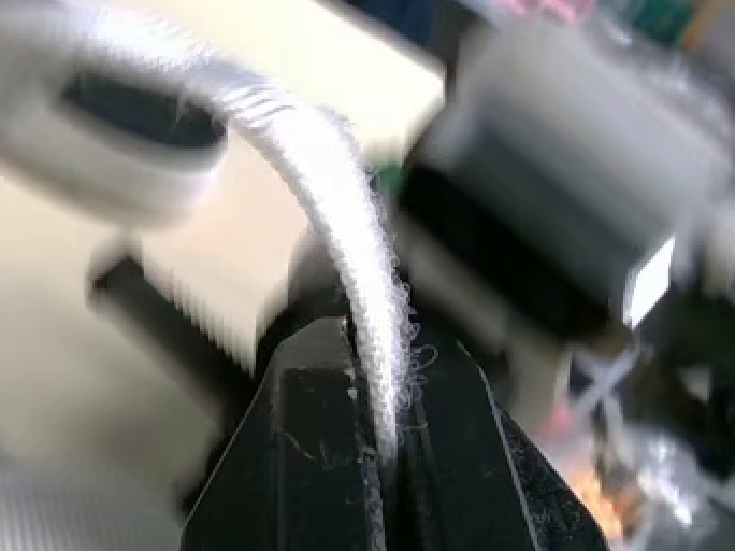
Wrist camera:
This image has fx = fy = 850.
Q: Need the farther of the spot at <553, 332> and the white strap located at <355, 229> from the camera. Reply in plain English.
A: Comparing the spot at <553, 332> with the white strap located at <355, 229>, the object at greater depth is the spot at <553, 332>.
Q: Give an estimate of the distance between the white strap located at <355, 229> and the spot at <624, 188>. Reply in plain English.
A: Measured point to point, the white strap located at <355, 229> and the spot at <624, 188> are 0.056 metres apart.
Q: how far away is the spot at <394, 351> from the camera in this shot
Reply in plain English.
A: The range from the camera to the spot at <394, 351> is 0.074 metres.
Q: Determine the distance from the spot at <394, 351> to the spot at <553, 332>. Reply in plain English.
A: The distance separating the spot at <394, 351> and the spot at <553, 332> is roughly 0.077 metres.
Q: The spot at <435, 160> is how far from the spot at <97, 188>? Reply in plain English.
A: Straight-line distance, the spot at <97, 188> to the spot at <435, 160>: 0.181 metres.
